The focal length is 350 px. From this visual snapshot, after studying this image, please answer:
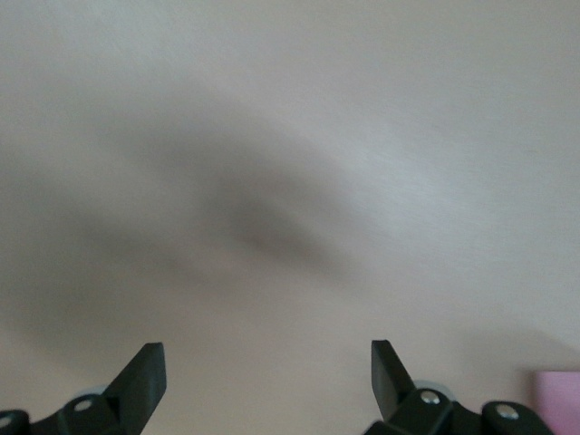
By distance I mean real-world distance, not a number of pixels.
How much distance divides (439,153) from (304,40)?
136 mm

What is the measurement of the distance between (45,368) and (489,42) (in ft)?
1.552

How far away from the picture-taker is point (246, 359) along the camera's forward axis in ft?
1.006

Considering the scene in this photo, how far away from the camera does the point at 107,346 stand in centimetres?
32.0

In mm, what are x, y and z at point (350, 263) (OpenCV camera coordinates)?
(47, 36, 287)

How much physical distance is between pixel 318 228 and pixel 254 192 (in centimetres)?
6.0

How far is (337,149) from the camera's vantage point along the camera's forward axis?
0.909ft

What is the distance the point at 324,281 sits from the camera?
0.954 feet

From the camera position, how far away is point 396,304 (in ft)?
0.941

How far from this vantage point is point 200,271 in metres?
0.301

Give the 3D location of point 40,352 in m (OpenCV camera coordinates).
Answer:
(-0.238, 0.127, 0.328)

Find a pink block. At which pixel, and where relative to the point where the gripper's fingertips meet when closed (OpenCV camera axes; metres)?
(558,399), offset (0.225, 0.086, 0.117)

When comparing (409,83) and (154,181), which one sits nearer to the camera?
(409,83)

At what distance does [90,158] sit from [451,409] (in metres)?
0.316

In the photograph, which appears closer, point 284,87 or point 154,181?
point 284,87

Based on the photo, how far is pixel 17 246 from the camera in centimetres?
31.7

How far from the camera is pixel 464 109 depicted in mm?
263

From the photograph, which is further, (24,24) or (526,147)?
(24,24)
